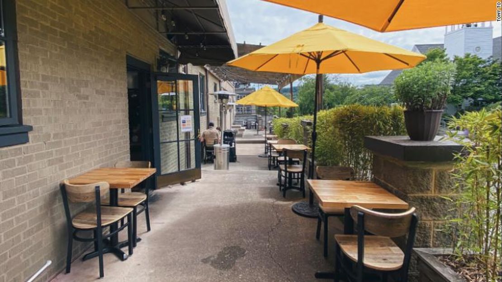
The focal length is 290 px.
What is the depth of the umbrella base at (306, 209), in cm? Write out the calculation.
Edges: (291, 206), (318, 212)
Real size ~ 40.5 cm
Size in pixels = sqrt((318 - 291)**2 + (212 - 206)**2) = 28 px
Distance = focal length * real size / size in pixels = 290 * 40.5 / 28 = 419.5 cm
